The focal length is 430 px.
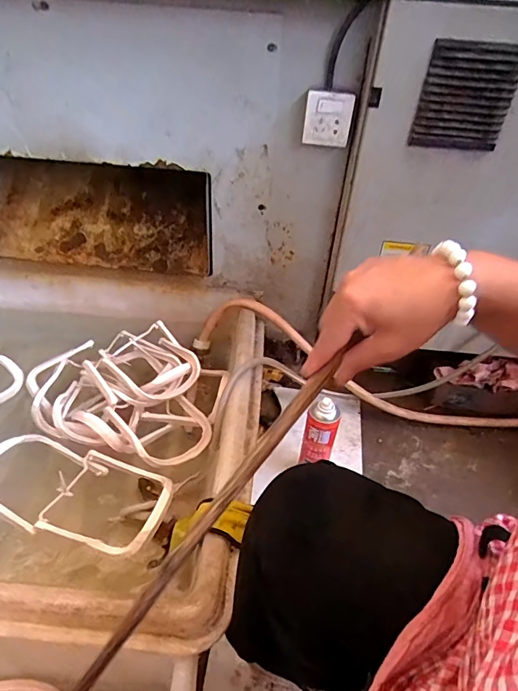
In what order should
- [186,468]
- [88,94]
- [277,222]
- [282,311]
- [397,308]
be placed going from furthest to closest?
[282,311] → [277,222] → [88,94] → [186,468] → [397,308]

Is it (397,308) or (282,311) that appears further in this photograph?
(282,311)

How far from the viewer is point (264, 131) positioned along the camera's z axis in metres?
0.93

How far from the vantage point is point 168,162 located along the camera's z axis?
99.0cm

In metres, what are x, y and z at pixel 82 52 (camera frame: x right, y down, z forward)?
(-0.327, -0.535, 0.859)

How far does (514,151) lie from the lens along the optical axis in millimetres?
910

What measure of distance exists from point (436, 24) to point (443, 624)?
0.91 meters

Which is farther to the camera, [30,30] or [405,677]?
[30,30]

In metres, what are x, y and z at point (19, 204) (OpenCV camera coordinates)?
(-0.623, -0.360, 1.161)

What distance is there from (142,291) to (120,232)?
0.616 ft

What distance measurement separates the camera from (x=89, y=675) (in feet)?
1.25

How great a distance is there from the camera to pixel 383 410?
1154mm

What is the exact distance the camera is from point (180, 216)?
3.918 ft

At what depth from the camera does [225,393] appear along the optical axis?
2.665 feet

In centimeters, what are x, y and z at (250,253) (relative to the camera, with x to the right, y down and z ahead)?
(-2.2, -22.2, 109.7)

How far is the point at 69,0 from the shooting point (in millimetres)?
807

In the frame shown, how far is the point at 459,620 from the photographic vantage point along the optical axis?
346 millimetres

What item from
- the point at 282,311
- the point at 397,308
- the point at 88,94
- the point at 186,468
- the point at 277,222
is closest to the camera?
the point at 397,308

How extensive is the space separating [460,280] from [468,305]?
0.02m

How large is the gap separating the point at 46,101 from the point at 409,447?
110.7 centimetres

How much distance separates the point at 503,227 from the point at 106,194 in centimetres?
95.4

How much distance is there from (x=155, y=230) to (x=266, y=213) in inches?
12.17

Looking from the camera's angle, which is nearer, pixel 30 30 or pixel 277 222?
pixel 30 30
